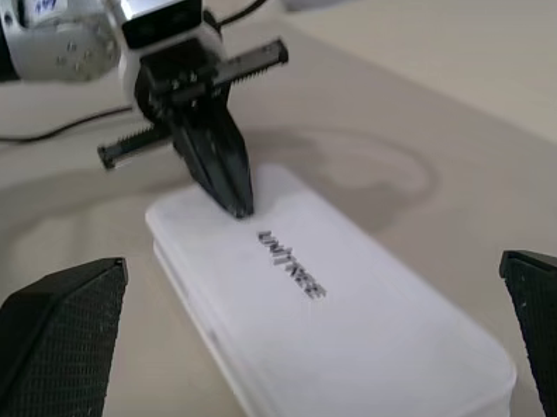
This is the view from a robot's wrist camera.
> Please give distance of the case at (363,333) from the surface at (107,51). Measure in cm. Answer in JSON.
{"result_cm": 24.4}
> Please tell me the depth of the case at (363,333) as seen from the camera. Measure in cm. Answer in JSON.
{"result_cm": 20.4}
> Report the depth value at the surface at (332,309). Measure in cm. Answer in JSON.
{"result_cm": 21.8}
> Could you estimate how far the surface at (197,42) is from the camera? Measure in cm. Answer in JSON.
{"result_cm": 30.9}
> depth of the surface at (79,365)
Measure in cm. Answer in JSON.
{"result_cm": 7.6}
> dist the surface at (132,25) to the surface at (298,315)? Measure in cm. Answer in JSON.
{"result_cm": 16.6}
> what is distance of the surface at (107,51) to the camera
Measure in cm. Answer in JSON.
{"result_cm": 34.5}
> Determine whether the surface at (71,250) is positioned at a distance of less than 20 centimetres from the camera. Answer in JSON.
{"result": false}
